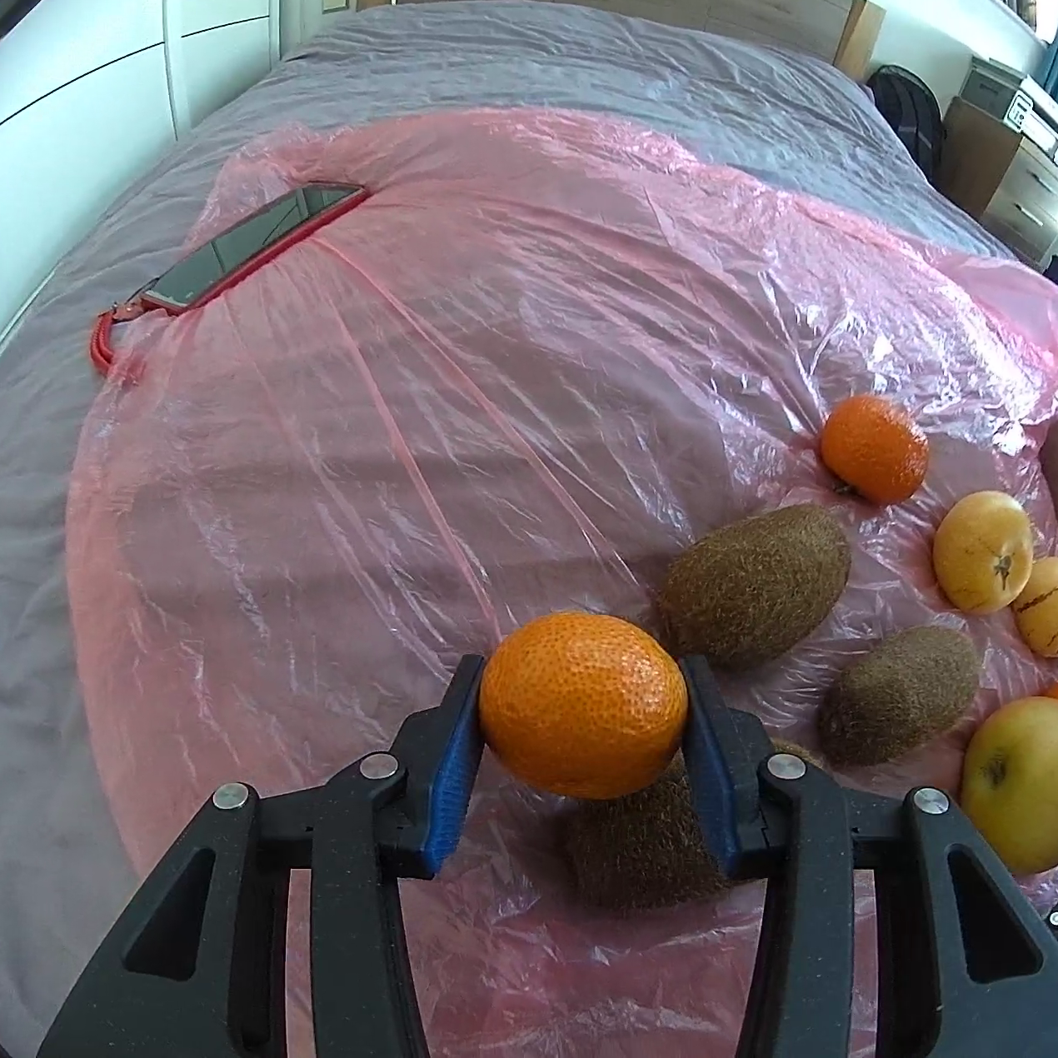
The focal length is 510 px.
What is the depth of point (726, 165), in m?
0.345
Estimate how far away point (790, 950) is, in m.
0.040
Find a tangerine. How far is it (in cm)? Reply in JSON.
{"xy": [582, 702], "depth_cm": 9.0}
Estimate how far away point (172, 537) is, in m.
0.125
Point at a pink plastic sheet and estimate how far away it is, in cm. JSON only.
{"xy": [573, 345], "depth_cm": 18.2}
